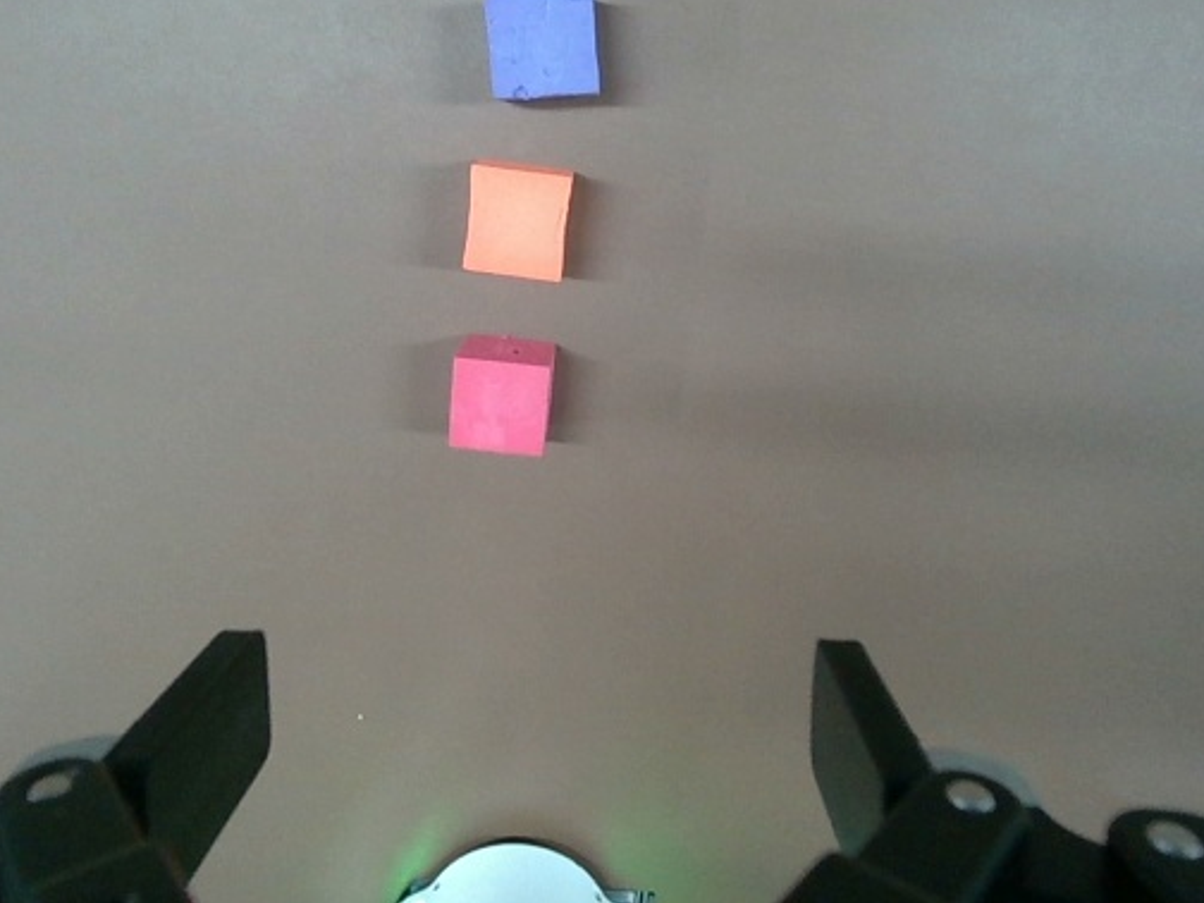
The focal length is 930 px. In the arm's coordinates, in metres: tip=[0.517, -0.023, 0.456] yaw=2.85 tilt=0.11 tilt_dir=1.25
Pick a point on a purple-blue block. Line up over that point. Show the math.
Purple-blue block: pixel (541, 32)
Going straight down, the gripper lands at: (586, 301)
Gap right in the picture: about -0.021 m
Gap up in the picture: about 0.164 m
Picture right, in the arm's axes = (cos(yaw), sin(yaw)) = (cos(2.85), sin(2.85)) = (-0.958, 0.287)
Picture up, in the arm's axes = (-sin(yaw), cos(yaw)) = (-0.287, -0.958)
Move = gap right * picture right + gap up * picture up = -0.021 * (-0.958, 0.287) + 0.164 * (-0.287, -0.958) = (-0.027, -0.163) m
Goal = tip + move = (0.517, -0.023) + (-0.027, -0.163) = (0.490, -0.186) m
Distance to move = sqrt((-0.027)^2 + (-0.163)^2) = 0.165 m
Lined up before moving (within 0.02 m)? 0.165 >= 0.02, so no
